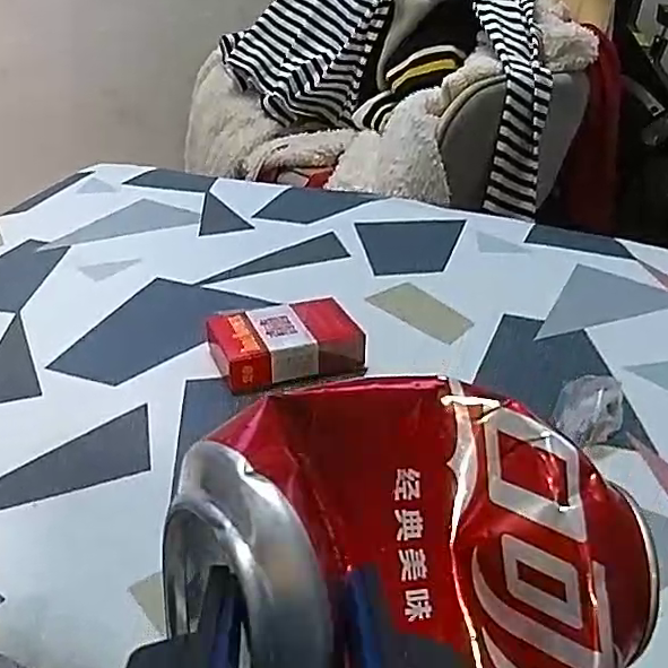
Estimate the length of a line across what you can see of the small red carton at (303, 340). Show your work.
Physical span ≈ 9.2 cm
Opposite edges: (213, 356), (361, 331)
Span in pixels = √((361 - 213)² + (356 - 331)²) = 150 px
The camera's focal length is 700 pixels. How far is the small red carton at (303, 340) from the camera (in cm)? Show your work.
Depth = focal length × physical span / span in pixels = 700 × 9.2 / 150 = 42.9 cm
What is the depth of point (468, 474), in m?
0.139
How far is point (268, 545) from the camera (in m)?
0.115
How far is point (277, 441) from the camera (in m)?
0.136
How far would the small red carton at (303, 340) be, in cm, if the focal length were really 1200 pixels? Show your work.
Depth = focal length × physical span / span in pixels = 1200 × 9.2 / 150 = 73.6 cm
